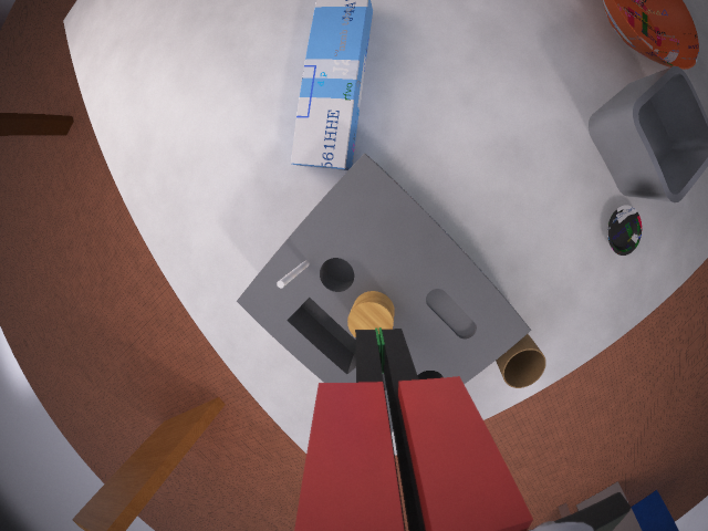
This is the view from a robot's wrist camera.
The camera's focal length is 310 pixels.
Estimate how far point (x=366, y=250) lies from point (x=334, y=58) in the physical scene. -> around 6.4 inches
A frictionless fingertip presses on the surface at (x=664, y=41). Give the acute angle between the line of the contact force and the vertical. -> around 50°
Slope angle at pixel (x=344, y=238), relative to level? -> around 0°
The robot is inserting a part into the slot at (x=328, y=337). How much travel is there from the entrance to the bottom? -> around 1.4 inches
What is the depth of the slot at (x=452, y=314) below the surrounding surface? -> around 0.2 inches
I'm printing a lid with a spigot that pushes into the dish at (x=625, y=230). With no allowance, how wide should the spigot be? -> around 1.8 inches
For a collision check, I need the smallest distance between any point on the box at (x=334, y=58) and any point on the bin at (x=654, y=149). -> around 8.8 inches
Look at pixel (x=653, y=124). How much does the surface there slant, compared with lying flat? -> around 0°
